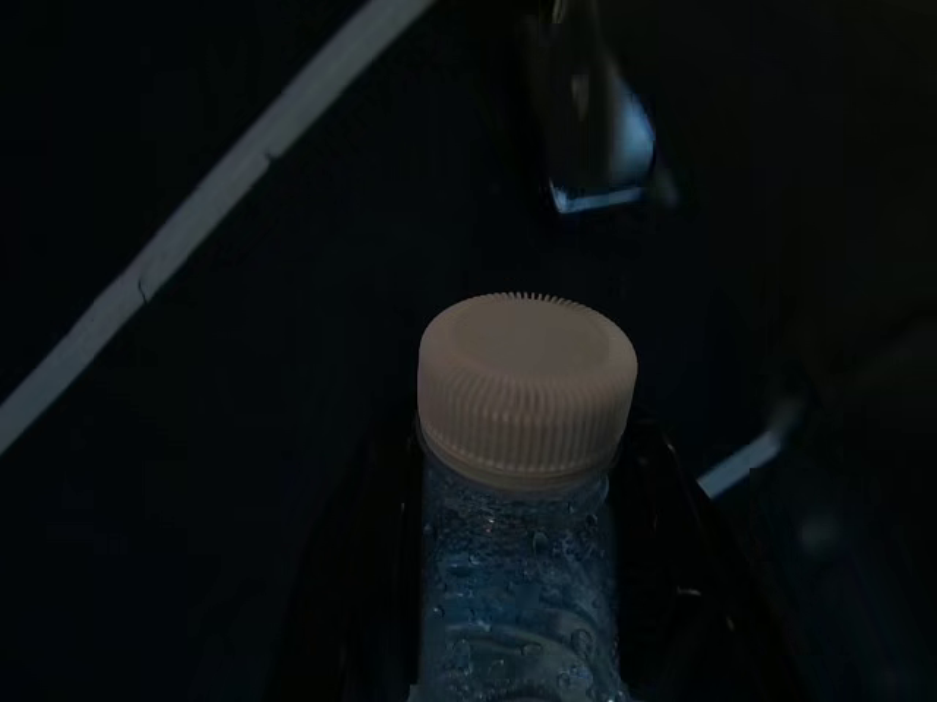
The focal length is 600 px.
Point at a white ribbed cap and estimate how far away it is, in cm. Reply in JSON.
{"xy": [524, 379], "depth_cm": 6.8}
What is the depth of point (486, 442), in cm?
7.0
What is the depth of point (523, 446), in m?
0.07
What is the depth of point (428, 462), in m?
0.08
